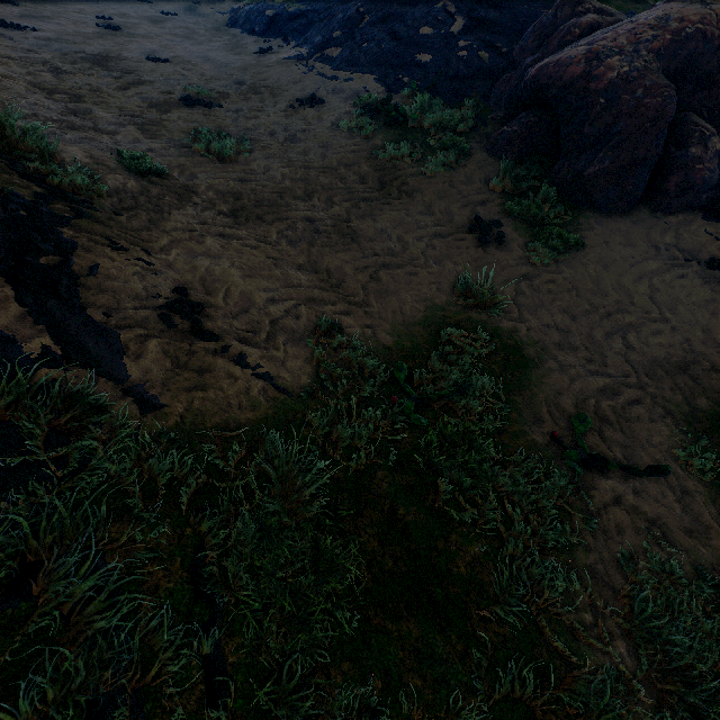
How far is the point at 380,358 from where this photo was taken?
3.30m

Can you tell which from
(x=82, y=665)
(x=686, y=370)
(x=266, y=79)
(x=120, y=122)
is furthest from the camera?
(x=266, y=79)

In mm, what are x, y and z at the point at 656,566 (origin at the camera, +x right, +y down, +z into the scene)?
(2012, 1401, 2443)

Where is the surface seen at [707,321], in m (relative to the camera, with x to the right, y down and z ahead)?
(4.51, -0.50, 4.68)

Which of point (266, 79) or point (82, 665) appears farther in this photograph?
point (266, 79)

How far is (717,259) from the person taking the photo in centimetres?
537

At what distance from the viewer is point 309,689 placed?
1.37 meters

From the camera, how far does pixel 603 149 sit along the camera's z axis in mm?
5828

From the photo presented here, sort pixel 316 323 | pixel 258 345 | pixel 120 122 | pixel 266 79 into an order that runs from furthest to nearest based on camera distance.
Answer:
1. pixel 266 79
2. pixel 120 122
3. pixel 316 323
4. pixel 258 345

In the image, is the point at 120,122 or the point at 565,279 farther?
the point at 120,122

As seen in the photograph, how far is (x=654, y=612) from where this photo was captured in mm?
2201

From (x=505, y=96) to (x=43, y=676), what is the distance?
406 inches

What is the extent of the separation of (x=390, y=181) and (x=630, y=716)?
6.88 metres

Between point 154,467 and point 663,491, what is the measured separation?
12.3ft

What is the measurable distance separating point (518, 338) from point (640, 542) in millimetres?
2174

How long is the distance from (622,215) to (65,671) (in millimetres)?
7958

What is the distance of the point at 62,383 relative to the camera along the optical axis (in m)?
1.78

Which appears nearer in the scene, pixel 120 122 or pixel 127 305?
pixel 127 305

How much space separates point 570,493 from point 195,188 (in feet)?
18.0

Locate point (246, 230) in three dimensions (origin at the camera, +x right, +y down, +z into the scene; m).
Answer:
(-1.38, -1.59, 4.41)

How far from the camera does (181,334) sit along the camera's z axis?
2.51 m

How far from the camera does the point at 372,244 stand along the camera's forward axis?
493 cm

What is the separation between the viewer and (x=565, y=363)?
3934mm
